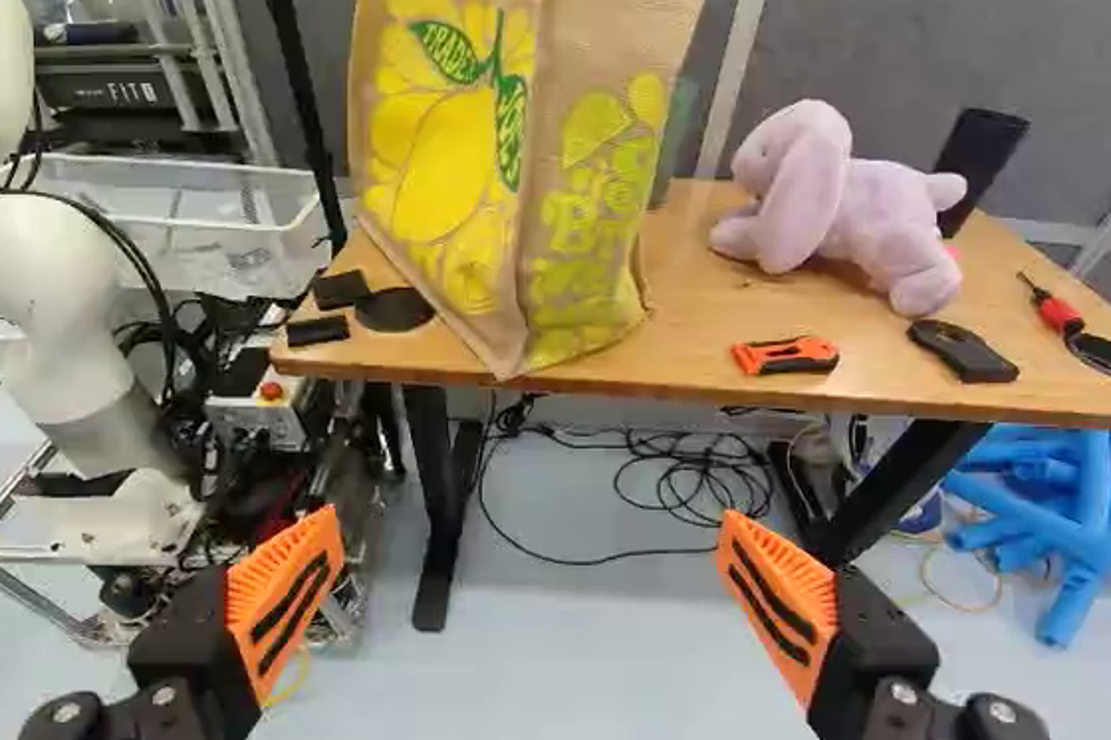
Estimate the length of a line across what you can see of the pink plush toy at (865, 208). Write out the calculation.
Actual span ≈ 25.3 cm
Endpoints: (732, 167), (937, 231)
Apparent span = √((937 - 732)² + (231 - 167)²) = 215 px
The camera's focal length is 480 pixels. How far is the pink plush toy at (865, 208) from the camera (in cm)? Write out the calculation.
Depth = focal length · actual span / apparent span = 480 · 25.3 / 215 = 56.5 cm
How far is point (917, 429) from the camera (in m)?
0.823
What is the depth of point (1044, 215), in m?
0.993
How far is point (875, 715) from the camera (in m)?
0.100
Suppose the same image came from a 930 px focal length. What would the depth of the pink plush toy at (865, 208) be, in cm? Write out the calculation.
Depth = focal length · actual span / apparent span = 930 · 25.3 / 215 = 109.4 cm
